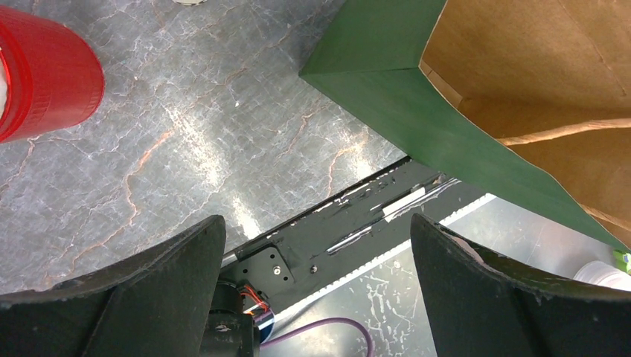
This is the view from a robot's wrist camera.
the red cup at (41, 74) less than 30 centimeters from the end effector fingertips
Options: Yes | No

Yes

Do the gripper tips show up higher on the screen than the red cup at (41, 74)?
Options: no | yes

no

